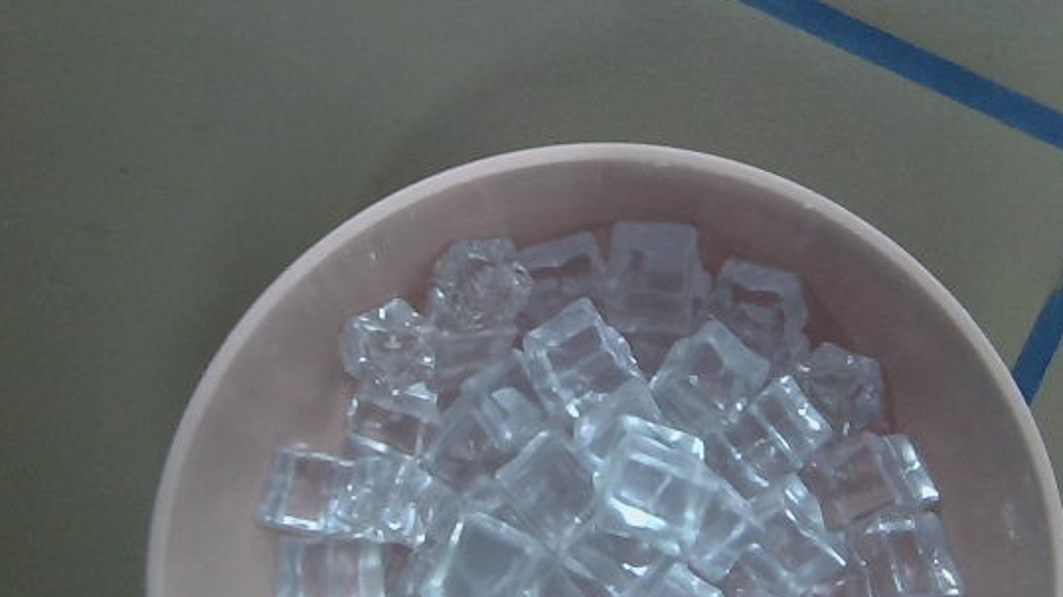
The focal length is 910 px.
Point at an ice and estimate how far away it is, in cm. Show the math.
Position in the image: (710, 374)
Edge pixels: (669, 421), (739, 340)
Apparent span = √((739 - 669)² + (421 - 340)²) = 107 px
Real span ≈ 2.8 cm
Depth = focal length × real span / apparent span = 910 × 2.8 / 107 = 23.8 cm
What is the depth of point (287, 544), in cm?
24.3
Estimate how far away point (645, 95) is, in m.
0.287
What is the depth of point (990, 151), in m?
0.285
